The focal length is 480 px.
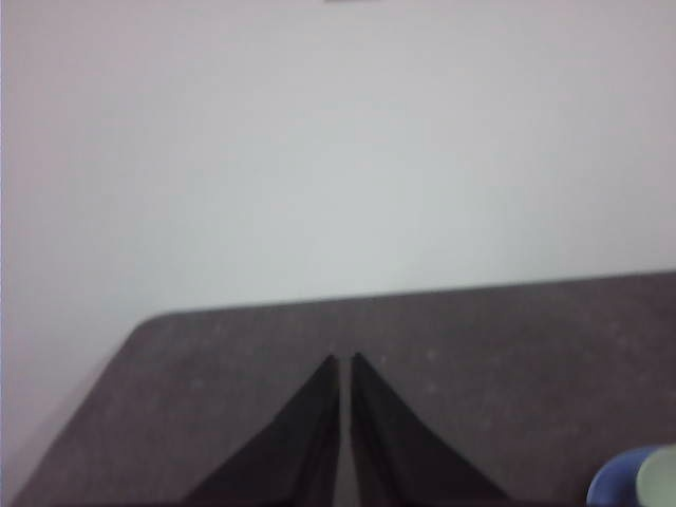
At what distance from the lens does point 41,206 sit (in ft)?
2.284

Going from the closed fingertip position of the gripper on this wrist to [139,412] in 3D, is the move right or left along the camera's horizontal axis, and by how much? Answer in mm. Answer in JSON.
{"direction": "left", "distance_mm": 237}

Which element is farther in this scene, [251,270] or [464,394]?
[251,270]

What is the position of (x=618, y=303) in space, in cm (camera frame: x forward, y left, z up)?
(74.0, -41.8, -7.6)

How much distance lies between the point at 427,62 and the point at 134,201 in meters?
0.469

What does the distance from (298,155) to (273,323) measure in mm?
258

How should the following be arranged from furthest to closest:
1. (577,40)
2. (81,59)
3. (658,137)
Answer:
(658,137) → (577,40) → (81,59)

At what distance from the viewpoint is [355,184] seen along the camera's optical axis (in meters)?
0.732

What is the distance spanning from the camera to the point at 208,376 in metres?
0.615

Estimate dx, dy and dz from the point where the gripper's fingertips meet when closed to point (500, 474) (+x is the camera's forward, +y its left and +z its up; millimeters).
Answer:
(320, -141, -174)

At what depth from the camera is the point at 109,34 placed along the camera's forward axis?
0.633 m

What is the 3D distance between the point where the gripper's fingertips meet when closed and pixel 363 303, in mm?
664

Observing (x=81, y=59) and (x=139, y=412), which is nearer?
(x=139, y=412)

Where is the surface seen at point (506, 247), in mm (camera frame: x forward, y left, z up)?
(793, -265, 11)

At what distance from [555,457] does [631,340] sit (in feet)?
0.883

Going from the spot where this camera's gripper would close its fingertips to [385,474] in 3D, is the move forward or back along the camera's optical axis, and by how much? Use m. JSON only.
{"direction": "back", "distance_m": 0.047}

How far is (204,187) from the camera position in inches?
28.06

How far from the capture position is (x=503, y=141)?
2.396ft

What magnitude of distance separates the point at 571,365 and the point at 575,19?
483 mm

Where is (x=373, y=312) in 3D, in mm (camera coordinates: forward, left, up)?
(755, -43, -92)

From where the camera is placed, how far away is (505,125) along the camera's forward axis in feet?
2.371

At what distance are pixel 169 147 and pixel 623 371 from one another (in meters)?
0.665

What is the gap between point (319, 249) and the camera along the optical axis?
30.13 inches

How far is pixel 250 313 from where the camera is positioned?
2.536 ft

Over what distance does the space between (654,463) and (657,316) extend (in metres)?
0.388

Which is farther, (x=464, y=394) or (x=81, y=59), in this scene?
(x=81, y=59)

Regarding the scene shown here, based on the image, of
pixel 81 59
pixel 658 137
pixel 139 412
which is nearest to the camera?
pixel 139 412
